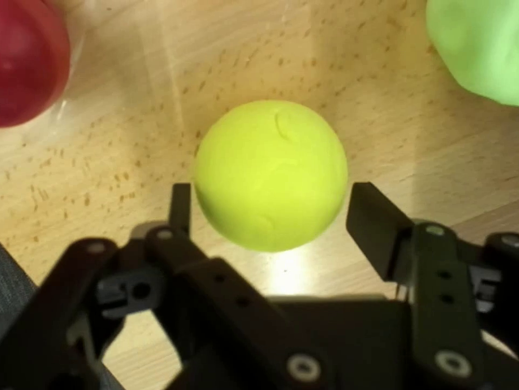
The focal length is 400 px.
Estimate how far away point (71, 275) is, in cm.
10.0
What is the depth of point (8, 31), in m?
0.129
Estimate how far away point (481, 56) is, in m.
0.133
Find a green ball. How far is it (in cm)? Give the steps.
Pixel: (270, 160)
Edge pixels: (194, 176), (347, 176)
Size in the image = 347 - 194 = 153 px
Real size: about 5.7 cm
Depth = focal length * real size / size in the image = 400 * 5.7 / 153 = 14.9 cm
